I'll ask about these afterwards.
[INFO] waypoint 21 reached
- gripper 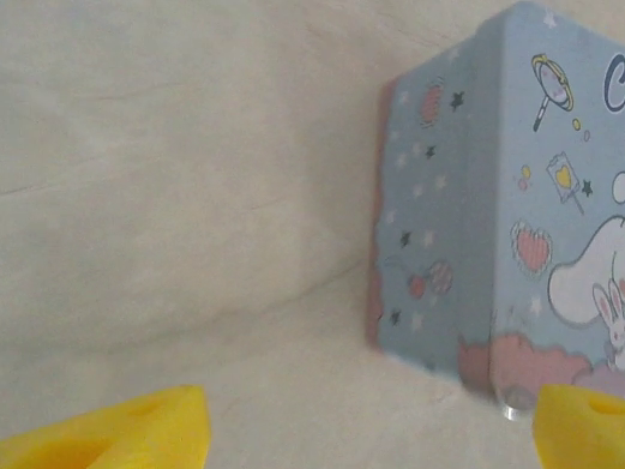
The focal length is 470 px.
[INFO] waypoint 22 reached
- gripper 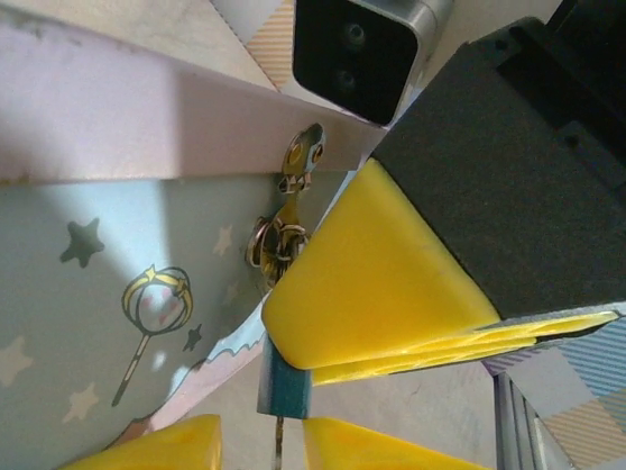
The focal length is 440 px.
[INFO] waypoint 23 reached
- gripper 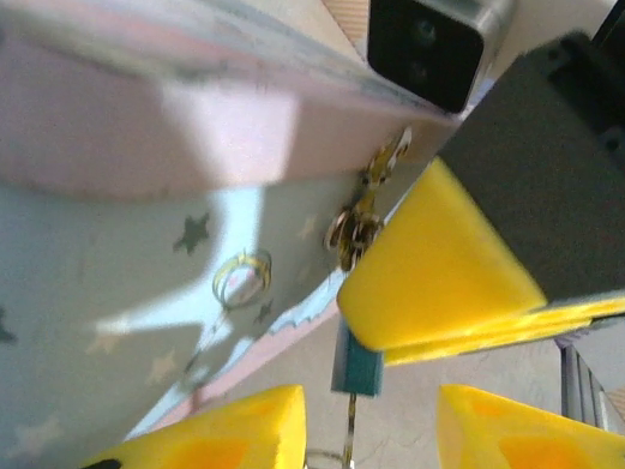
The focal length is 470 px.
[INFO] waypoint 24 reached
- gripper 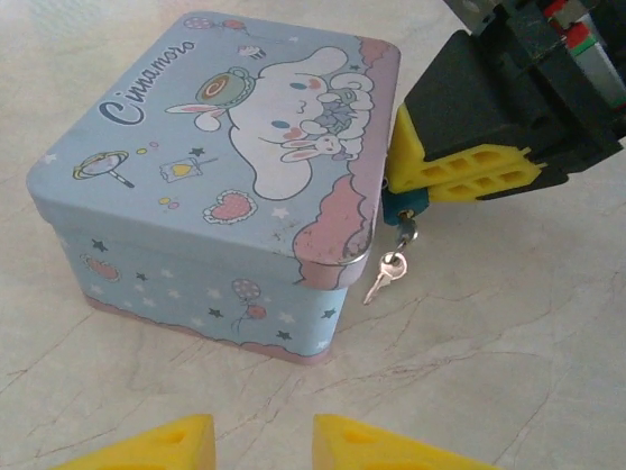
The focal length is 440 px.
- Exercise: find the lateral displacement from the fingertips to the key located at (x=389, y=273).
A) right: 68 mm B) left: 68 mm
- A) right: 68 mm
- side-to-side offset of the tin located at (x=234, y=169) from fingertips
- Left: 10 mm
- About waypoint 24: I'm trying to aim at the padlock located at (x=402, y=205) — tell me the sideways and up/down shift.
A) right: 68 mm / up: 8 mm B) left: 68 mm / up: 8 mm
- A) right: 68 mm / up: 8 mm
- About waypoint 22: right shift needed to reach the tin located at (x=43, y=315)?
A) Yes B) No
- B) No
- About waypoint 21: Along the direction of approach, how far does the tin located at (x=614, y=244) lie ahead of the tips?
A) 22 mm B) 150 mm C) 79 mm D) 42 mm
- C) 79 mm
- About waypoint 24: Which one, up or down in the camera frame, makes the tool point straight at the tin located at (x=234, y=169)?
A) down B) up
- B) up
